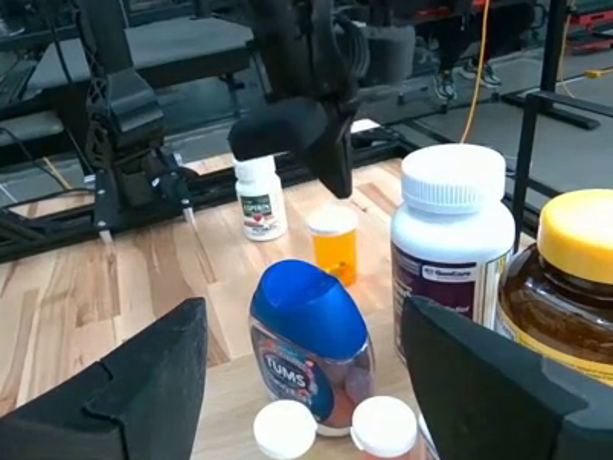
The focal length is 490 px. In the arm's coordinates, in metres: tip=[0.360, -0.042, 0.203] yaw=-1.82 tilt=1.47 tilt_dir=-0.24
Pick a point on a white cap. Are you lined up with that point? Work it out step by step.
White cap: at (455, 172)
Spot straight below the gripper: below the picture
Error right in the picture ≈ 0.078 m
Error up in the picture ≈ 0.139 m
Picture right, in the arm's axes = (cos(yaw), sin(yaw)) = (cos(-1.82), sin(-1.82)) = (-0.247, -0.969)
Picture up, in the arm's axes = (-sin(yaw), cos(yaw)) = (0.969, -0.247)
Move = error right · picture right + error up · picture up = 0.078 · (-0.247, -0.969) + 0.139 · (0.969, -0.247) = (0.115, -0.110) m
Goal = tip + move = (0.360, -0.042) + (0.115, -0.110) = (0.475, -0.152) m
Distance to move = √(0.115² + (-0.110)²) = 0.159 m
Lined up (within 0.02 m)? 0.159 ≥ 0.02, so no
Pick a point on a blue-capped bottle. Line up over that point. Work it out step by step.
Blue-capped bottle: at (308, 331)
Spot straight below the gripper: below the picture
Error right in the picture ≈ -0.003 m
Error up in the picture ≈ 0.096 m
Picture right, in the arm's axes = (cos(yaw), sin(yaw)) = (cos(-1.82), sin(-1.82)) = (-0.247, -0.969)
Picture up, in the arm's axes = (-sin(yaw), cos(yaw)) = (0.969, -0.247)
Move = error right · picture right + error up · picture up = -0.003 · (-0.247, -0.969) + 0.096 · (0.969, -0.247) = (0.094, -0.021) m
Goal = tip + move = (0.360, -0.042) + (0.094, -0.021) = (0.454, -0.063) m
Distance to move = √(0.094² + (-0.021)²) = 0.096 m
Already lined up (within 0.02 m)? 0.096 ≥ 0.02, so no
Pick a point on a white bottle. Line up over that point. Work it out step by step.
White bottle: at (258, 180)
Spot straight below the gripper: below the picture
Error right in the picture ≈ -0.036 m
Error up in the picture ≈ 0.391 m
Picture right, in the arm's axes = (cos(yaw), sin(yaw)) = (cos(-1.82), sin(-1.82)) = (-0.247, -0.969)
Picture up, in the arm's axes = (-sin(yaw), cos(yaw)) = (0.969, -0.247)
Move = error right · picture right + error up · picture up = -0.036 · (-0.247, -0.969) + 0.391 · (0.969, -0.247) = (0.388, -0.062) m
Goal = tip + move = (0.360, -0.042) + (0.388, -0.062) = (0.748, -0.104) m
Distance to move = √(0.388² + (-0.062)²) = 0.393 m
Already lined up (within 0.02 m)? 0.393 ≥ 0.02, so no
